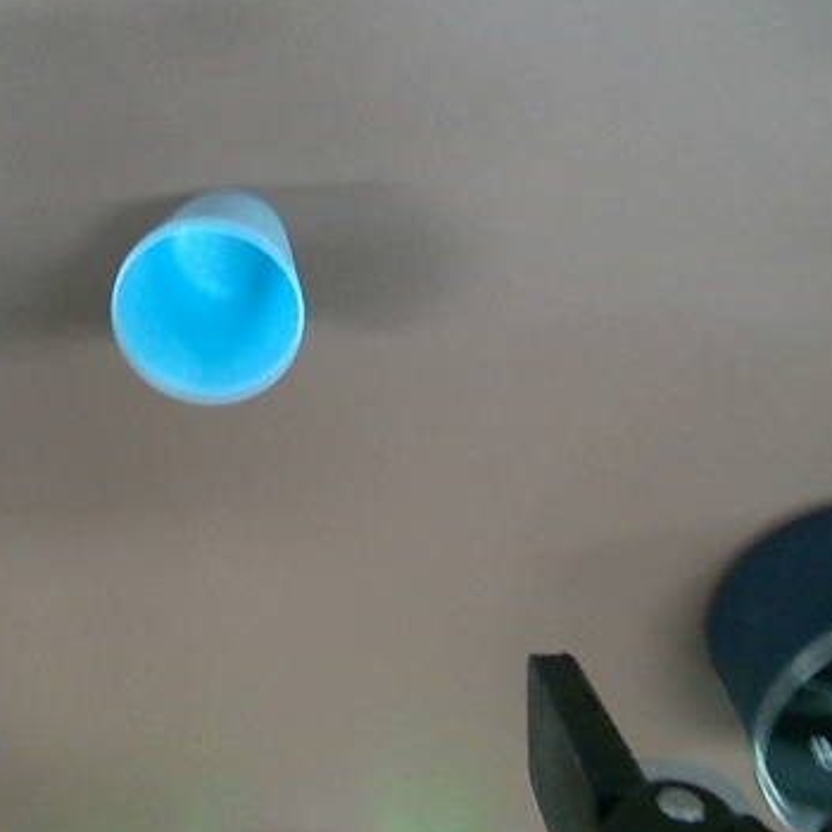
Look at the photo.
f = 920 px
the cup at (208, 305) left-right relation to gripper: left
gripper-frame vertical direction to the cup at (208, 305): up
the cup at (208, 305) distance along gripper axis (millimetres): 281
